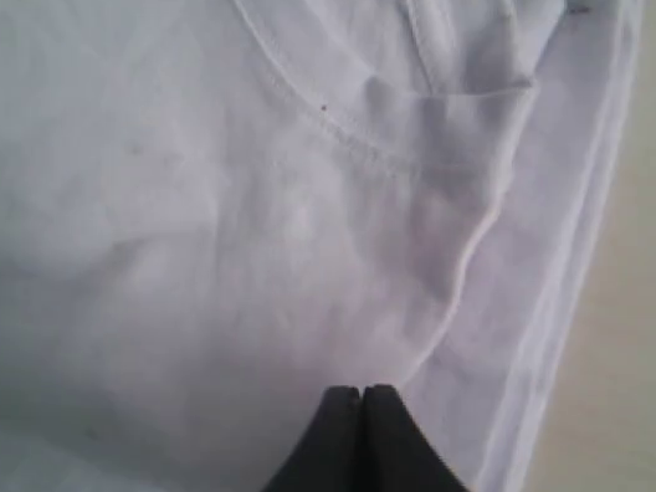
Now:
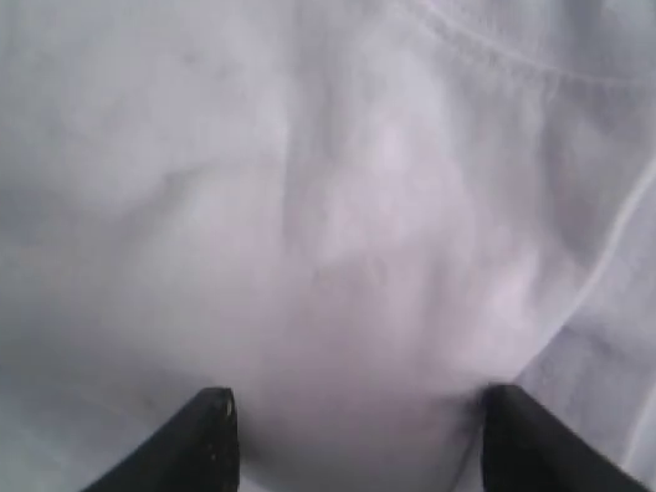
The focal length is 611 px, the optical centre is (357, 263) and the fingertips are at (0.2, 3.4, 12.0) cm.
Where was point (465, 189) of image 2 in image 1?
[356, 251]
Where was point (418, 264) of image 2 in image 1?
[319, 310]
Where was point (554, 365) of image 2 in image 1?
[429, 392]
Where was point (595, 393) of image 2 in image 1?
[460, 413]
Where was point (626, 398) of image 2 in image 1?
[481, 415]
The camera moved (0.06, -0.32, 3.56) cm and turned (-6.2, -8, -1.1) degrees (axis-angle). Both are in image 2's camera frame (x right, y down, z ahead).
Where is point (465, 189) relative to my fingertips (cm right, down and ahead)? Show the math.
In image 1: (356, 251)
Lens distortion: small
With the camera's turn undone = (356, 251) rotated by (6.2, 8, 1.1) degrees = (443, 185)
Disparity in x = 443 - 465 = -22 px
Pixels from centre = 443 - 357 = 86 px
Depth = (focal length · move right - pixels from centre · move ahead) / disparity = (611 · 0.06 - 86 · 3.56) / (-22) = (36.66 - 306.16) / (-22) = -269.5 / (-22) = 12.2 cm
Right of the camera = (x - centre x) · depth / focal length = (465 - 357) · 12.2 / 611 = 2.2 cm
Down from the camera = (y - centre y) · depth / focal length = (189 - 263) · 12.2 / 611 = -1.5 cm
From the fingertips = (right, down, depth) - fingertips = (2.2, -1.5, 12.2) - (0.2, 3.4, 12.0) = (2.0, -4.9, 0.2) cm
Would closing now pinch that exact spot? no
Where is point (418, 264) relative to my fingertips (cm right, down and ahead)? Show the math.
In image 1: (319, 310)
Lens distortion: small, but there's too little parallax to triangulate reliably
Estimated depth ≈ 12.0 cm
Right of the camera = (x - centre x) · depth / focal length = (418 - 357) · 12.0 / 611 = 1.2 cm
Down from the camera = (y - centre y) · depth / focal length = (264 - 263) · 12.0 / 611 = 0.0 cm
From the fingertips = (right, down, depth) - fingertips = (1.2, 0.0, 12.0) - (0.2, 3.4, 12.0) = (1.0, -3.4, 0.0) cm
Would closing now pinch that exact spot? no
